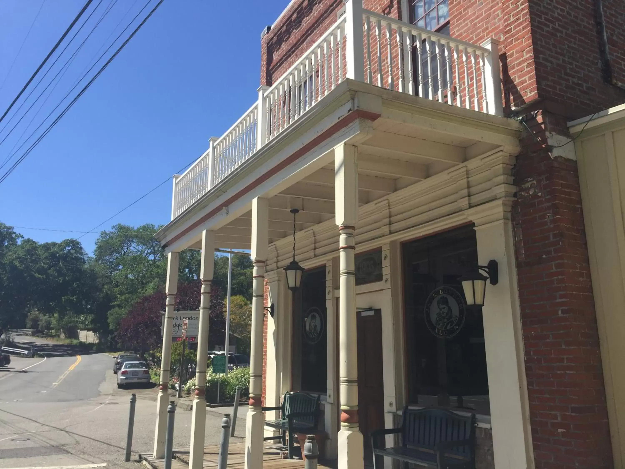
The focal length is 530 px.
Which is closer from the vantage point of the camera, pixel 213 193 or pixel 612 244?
pixel 612 244

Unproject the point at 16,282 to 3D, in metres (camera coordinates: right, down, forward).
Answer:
(-35.13, 5.69, 63.03)

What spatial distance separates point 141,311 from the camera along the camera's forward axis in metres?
33.2

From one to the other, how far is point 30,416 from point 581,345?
15.9m

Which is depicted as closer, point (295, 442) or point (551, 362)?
point (551, 362)

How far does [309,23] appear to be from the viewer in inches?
453

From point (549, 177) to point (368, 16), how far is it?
2.61 m

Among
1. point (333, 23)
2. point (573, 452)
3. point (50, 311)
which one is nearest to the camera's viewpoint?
point (573, 452)

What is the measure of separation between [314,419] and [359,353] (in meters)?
1.48

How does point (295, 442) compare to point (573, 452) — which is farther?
point (295, 442)

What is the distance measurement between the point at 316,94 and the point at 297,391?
5.83m

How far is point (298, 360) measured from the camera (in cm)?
1051

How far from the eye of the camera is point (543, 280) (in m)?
5.60

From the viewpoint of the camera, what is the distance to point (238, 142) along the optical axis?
838 cm

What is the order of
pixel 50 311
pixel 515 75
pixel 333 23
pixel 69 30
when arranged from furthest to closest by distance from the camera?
1. pixel 50 311
2. pixel 333 23
3. pixel 69 30
4. pixel 515 75

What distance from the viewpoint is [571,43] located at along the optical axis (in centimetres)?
668

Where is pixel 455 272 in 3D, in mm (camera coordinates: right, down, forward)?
(1854, 491, 6902)

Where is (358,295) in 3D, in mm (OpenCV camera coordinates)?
(735, 978, 8508)

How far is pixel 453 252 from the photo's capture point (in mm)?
6965

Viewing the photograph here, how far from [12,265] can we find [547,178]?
69.0m

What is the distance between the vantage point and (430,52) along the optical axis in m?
6.18

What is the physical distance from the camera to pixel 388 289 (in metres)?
7.81

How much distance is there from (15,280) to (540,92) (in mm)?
68789
